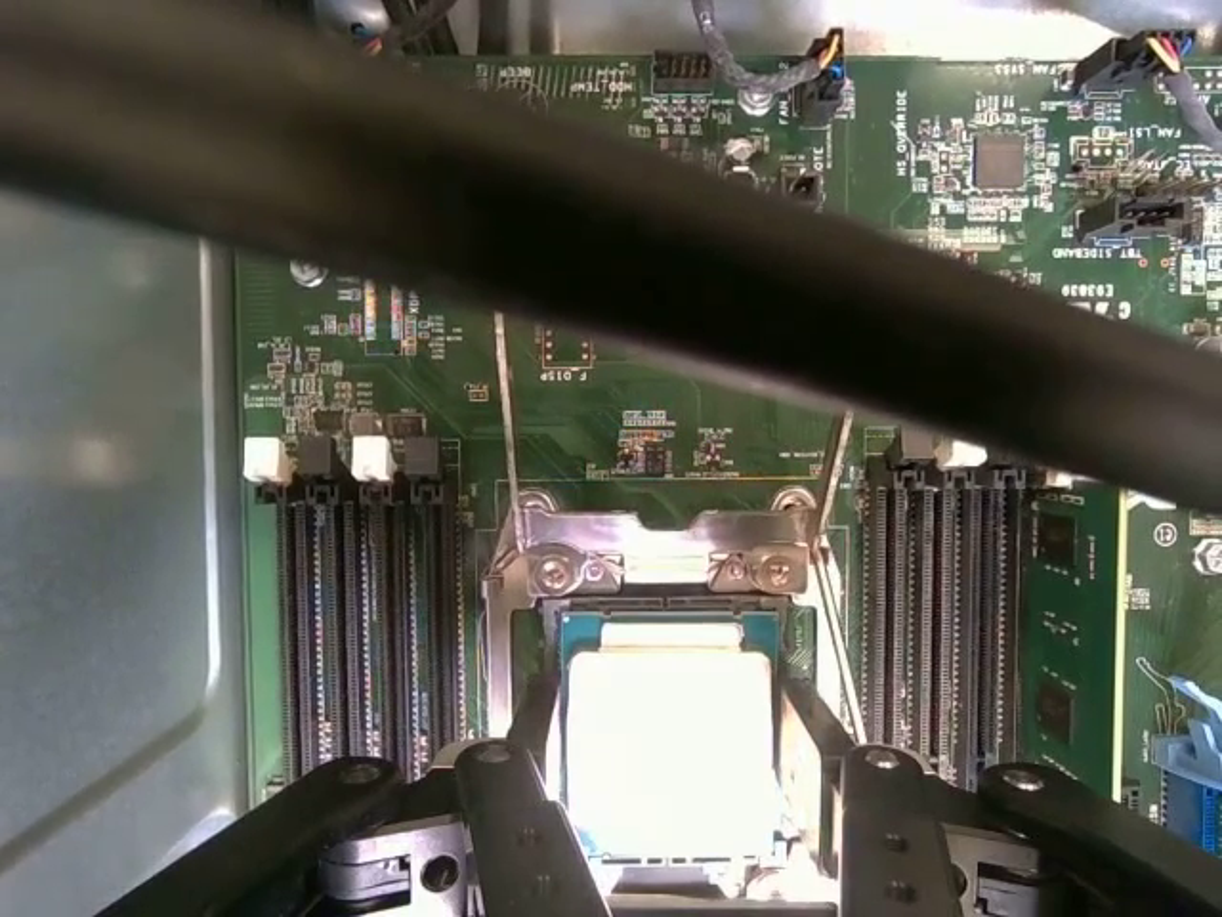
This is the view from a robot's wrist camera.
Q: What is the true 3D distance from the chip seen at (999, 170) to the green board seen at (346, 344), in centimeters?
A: around 14.3 cm
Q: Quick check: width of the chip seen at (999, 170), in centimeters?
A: around 1.1 cm
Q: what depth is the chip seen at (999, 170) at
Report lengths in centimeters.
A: around 15.8 cm
